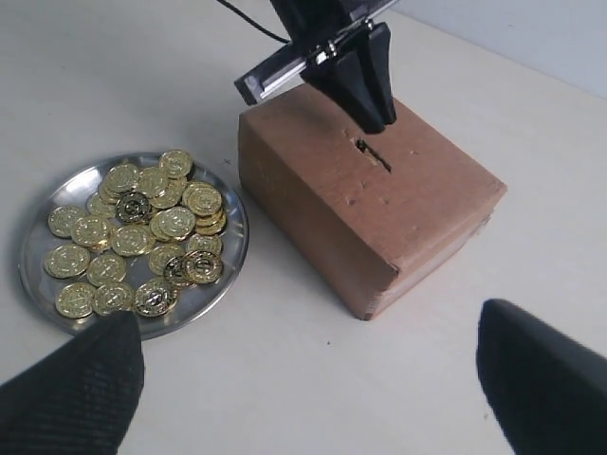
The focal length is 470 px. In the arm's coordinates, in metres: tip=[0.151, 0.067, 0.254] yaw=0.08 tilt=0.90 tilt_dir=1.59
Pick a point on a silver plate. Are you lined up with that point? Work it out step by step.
Silver plate: at (199, 299)
Spot straight below the gripper: (267, 439)
Error right in the picture ≈ -0.065 m
Error up in the picture ≈ 0.110 m
Picture right, in the arm's axes = (cos(yaw), sin(yaw)) = (cos(0.08), sin(0.08)) = (0.997, 0.080)
Picture up, in the arm's axes = (-sin(yaw), cos(yaw)) = (-0.080, 0.997)
Move = error right * picture right + error up * picture up = -0.065 * (0.997, 0.080) + 0.110 * (-0.080, 0.997) = (-0.074, 0.104) m
Goal = tip + move = (0.151, 0.067) + (-0.074, 0.104) = (0.077, 0.171) m
Distance to move = sqrt((-0.074)^2 + 0.104^2) = 0.128 m
Lined up (within 0.02 m)? 0.128 >= 0.02, so no
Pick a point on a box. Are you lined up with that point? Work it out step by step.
Box: at (380, 208)
Spot straight below the gripper: (267, 439)
Error right in the picture ≈ 0.075 m
Error up in the picture ≈ 0.151 m
Picture right, in the arm's axes = (cos(yaw), sin(yaw)) = (cos(0.08), sin(0.08)) = (0.997, 0.080)
Picture up, in the arm's axes = (-sin(yaw), cos(yaw)) = (-0.080, 0.997)
Move = error right * picture right + error up * picture up = 0.075 * (0.997, 0.080) + 0.151 * (-0.080, 0.997) = (0.063, 0.157) m
Goal = tip + move = (0.151, 0.067) + (0.063, 0.157) = (0.214, 0.224) m
Distance to move = sqrt(0.063^2 + 0.157^2) = 0.169 m
Lined up (within 0.02 m)? 0.169 >= 0.02, so no
